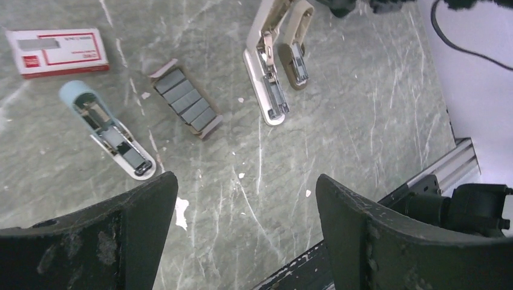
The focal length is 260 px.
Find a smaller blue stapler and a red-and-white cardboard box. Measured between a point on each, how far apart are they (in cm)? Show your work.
Smaller blue stapler: pixel (112, 136), depth ≈ 24.3 cm
Red-and-white cardboard box: pixel (57, 51), depth ≈ 23.1 cm
Difference across the image ≈ 8.7 cm
Depth difference = 24.3 - 23.1 = 1.2 cm
Distance = √(difference across the image² + depth difference²) = √(8.7² + 1.2²) = 8.8 cm
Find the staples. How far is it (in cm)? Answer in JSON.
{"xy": [184, 104], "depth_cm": 29.0}
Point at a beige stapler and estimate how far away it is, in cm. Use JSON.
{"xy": [269, 78], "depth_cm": 32.2}
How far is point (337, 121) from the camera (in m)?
0.408
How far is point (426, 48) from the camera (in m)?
0.553
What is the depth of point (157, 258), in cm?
12.1
